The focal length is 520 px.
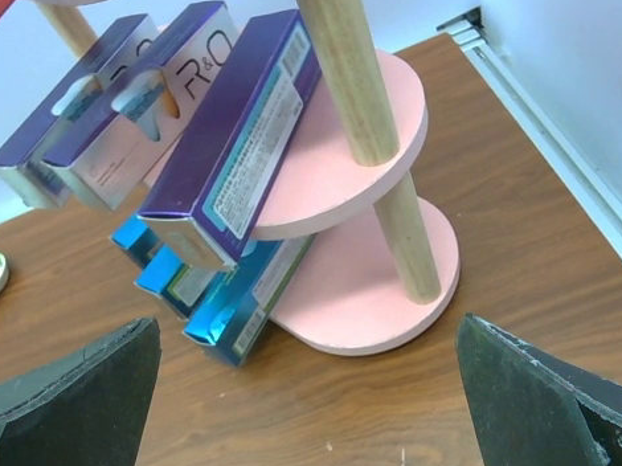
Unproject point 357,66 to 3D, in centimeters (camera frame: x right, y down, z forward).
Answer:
(2.4, -8.4, 26.9)

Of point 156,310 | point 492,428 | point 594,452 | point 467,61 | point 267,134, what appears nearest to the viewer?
point 594,452

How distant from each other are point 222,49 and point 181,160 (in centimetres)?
16.6

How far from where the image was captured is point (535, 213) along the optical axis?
491mm

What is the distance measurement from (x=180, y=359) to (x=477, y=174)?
0.36m

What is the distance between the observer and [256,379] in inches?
18.87

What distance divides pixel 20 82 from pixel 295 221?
57.7 cm

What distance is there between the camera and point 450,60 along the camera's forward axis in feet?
2.24

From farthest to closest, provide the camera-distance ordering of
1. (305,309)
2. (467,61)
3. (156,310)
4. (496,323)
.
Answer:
(467,61), (156,310), (305,309), (496,323)

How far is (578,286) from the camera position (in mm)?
432

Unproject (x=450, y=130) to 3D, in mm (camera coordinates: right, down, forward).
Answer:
(159, -116, 600)

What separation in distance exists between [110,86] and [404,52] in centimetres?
45.5

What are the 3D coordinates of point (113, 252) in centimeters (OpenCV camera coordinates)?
(-25.5, 2.5, 66.9)

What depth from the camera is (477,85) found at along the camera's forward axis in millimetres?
633

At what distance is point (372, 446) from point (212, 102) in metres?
0.28

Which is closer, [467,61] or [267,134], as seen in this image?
[267,134]

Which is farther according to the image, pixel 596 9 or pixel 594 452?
pixel 596 9

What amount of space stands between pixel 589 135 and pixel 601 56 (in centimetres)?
8.8

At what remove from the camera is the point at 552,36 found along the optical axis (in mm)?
558

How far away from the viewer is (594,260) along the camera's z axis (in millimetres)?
441

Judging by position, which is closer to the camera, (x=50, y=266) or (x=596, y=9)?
(x=596, y=9)

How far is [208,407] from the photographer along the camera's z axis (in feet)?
1.57

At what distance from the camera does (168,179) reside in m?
0.30
